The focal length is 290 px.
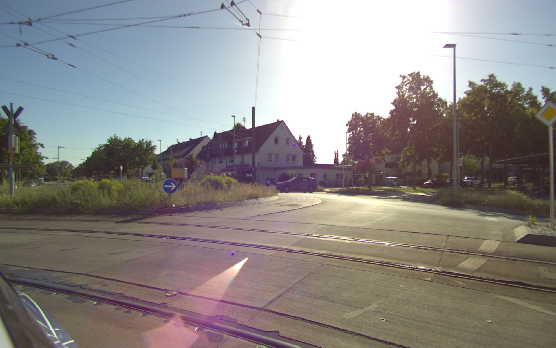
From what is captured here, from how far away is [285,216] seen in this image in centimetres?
959

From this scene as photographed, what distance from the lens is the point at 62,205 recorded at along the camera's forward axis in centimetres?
1133

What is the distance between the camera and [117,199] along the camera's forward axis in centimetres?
1159

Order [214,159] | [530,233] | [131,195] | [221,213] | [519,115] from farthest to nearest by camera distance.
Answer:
1. [214,159]
2. [519,115]
3. [131,195]
4. [221,213]
5. [530,233]

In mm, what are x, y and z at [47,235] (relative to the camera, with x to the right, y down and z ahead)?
(-5498, 1474, 7029)

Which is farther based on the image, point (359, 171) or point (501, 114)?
point (359, 171)

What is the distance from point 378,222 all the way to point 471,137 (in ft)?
112

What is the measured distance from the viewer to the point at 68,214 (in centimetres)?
1062

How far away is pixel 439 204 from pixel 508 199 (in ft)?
9.96

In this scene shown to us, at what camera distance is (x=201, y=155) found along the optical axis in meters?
62.9

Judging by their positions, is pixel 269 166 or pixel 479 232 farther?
pixel 269 166

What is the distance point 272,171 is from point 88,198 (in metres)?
36.4

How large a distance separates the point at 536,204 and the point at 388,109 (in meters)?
25.0

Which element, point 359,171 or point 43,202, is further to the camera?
point 359,171

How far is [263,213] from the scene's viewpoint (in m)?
10.1

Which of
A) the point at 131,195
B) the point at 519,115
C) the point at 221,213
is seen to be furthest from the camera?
the point at 519,115

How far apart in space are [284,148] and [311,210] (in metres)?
38.1

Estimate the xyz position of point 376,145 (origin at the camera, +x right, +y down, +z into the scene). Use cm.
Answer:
(1455, -385, 4113)

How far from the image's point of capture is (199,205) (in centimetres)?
1148

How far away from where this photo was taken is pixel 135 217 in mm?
9880

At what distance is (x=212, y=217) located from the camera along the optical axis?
9452 millimetres

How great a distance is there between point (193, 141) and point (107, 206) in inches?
2724

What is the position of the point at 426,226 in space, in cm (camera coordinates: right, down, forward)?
(400, 134, 753)
